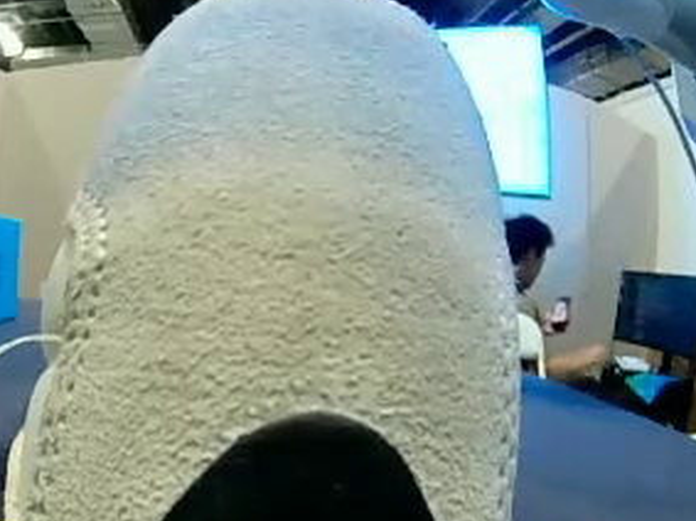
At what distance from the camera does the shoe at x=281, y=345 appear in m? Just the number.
0.06

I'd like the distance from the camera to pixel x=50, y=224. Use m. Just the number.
2.32

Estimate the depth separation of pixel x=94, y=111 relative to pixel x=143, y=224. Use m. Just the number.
2.30

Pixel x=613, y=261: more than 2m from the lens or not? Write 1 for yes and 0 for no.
1

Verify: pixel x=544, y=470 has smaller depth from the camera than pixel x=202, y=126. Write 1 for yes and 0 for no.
0

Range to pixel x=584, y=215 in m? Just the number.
2.49

